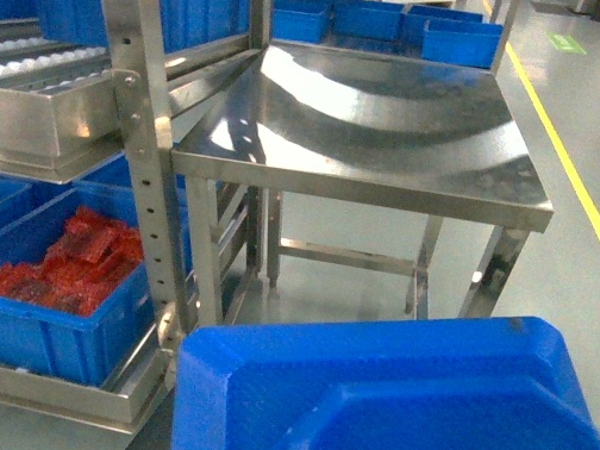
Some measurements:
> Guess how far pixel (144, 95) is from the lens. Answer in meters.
Depth: 0.634 m.
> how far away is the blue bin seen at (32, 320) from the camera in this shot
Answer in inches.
31.9 in from the camera.
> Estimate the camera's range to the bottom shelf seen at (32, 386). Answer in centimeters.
I'd estimate 86.4 cm.
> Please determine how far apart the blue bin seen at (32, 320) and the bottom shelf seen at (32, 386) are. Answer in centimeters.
Roughly 14.9 cm.
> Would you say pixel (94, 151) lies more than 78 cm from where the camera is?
Nope.
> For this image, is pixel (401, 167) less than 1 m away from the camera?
Yep.
